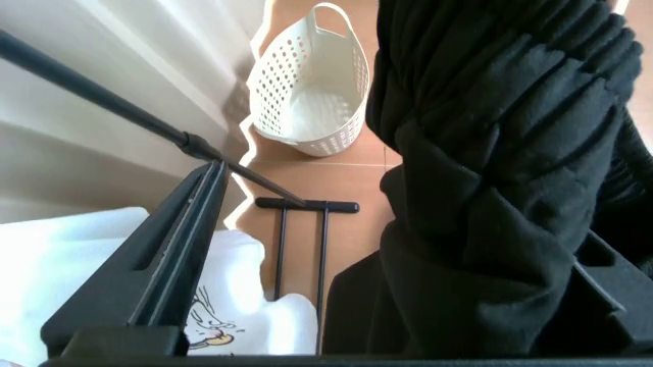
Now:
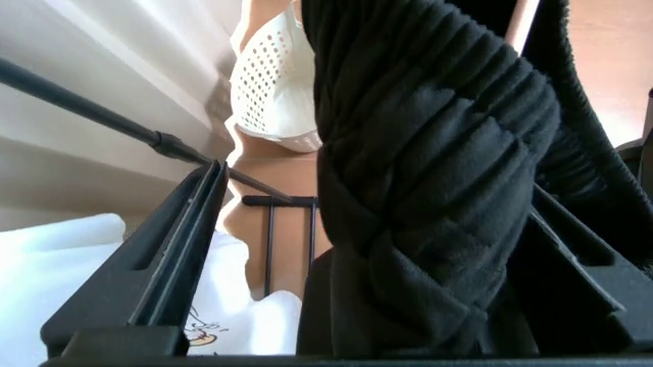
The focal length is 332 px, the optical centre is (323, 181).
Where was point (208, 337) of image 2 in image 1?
[225, 337]
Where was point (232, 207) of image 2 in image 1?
[244, 208]
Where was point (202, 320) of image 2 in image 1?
[219, 318]
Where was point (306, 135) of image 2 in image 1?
[323, 139]
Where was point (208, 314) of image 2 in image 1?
[224, 313]
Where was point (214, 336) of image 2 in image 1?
[231, 336]
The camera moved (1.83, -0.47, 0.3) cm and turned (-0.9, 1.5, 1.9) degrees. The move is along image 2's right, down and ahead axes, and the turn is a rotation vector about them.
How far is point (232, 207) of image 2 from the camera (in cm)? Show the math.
Match in image 1: (244, 208)
Lens distortion: small
Corrected for the turn = (244, 208) rotated by (0.9, -1.5, -1.9) degrees = (236, 206)
Disparity in x = 236 − 232 = 4 px, too small to triangulate
Estimated depth ≈ 129.0 cm
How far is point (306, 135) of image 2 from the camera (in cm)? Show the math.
Match in image 1: (323, 139)
Lens distortion: small
Corrected for the turn = (323, 139) rotated by (0.9, -1.5, -1.9) degrees = (313, 134)
Disparity in x = 313 − 306 = 7 px, too small to triangulate
Estimated depth ≈ 111.7 cm
